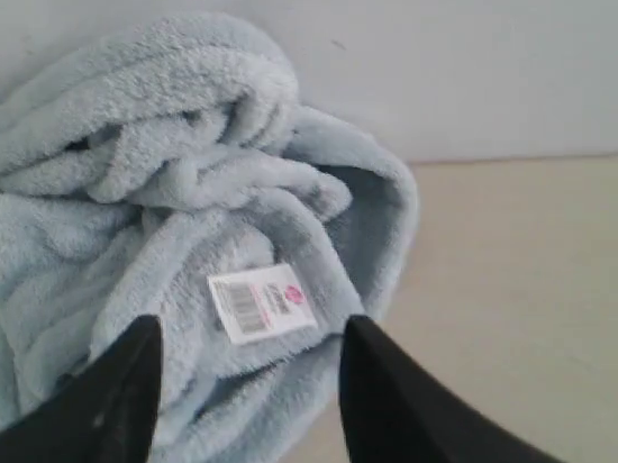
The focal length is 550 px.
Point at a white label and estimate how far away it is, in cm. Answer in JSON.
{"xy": [262, 303], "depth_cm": 22.8}
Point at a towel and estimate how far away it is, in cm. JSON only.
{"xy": [162, 162], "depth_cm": 23.3}
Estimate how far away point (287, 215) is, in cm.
23.1
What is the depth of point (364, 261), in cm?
25.8
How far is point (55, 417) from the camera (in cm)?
7.7
